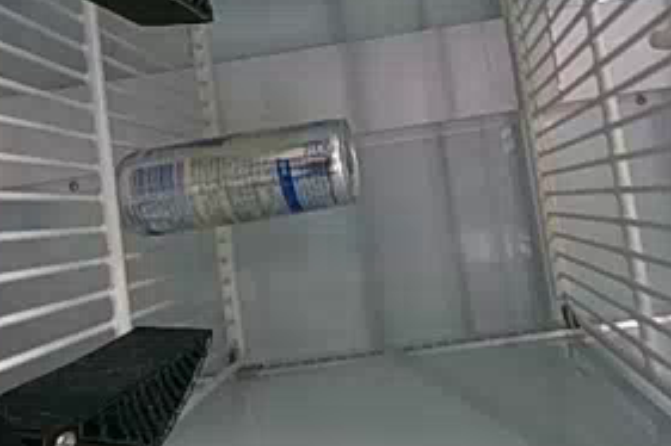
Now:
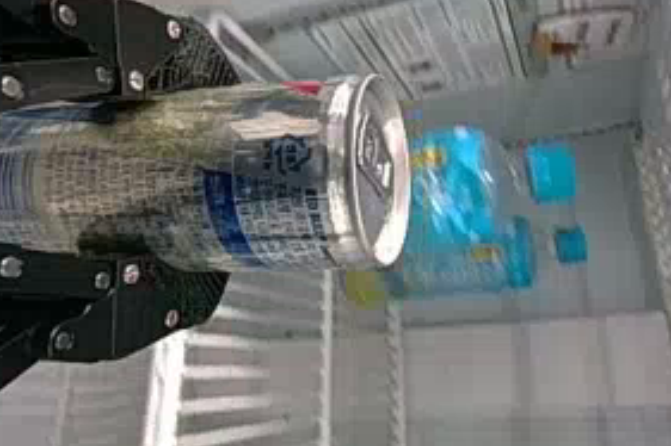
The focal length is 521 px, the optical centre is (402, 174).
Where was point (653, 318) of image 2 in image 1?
[490, 23]
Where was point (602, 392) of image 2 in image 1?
[440, 105]
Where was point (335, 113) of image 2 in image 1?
out of view
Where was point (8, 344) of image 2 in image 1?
on the gripper
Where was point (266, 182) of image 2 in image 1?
moved
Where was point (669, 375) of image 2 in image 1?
[506, 81]
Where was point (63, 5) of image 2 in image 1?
moved
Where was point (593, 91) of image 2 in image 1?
out of view
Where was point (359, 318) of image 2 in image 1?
[151, 43]
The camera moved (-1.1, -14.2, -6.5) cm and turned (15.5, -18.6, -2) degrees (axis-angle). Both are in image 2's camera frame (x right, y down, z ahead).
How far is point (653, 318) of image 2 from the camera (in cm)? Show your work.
Match in image 1: (490, 23)
Lens distortion: small
Without the rotation = (490, 23) rotated by (-15.5, 18.6, 2) degrees = (677, 167)
Parallax in y = 167 - 318 = -151 px
Pixels from centre = 167 - 174 = -7 px
Depth = (focal length × move down - pixels from centre × move ahead) / parallax = (521 × (-14.2) - (-7) × (-6.5)) / (-151) = (-7398.2 - 45.5) / (-151) = -7443.7 / (-151) = 49.3 cm
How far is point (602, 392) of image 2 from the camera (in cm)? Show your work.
Match in image 1: (440, 105)
Lens distortion: small
Without the rotation = (440, 105) rotated by (-15.5, 18.6, 2) degrees = (622, 253)
Parallax in y = 253 - 392 = -139 px
Pixels from centre = 253 - 174 = 79 px
Depth = (focal length × move down - pixels from centre × move ahead) / parallax = (521 × (-14.2) - 79 × (-6.5)) / (-139) = (-7398.2 - (-513.5)) / (-139) = -6884.7 / (-139) = 49.5 cm
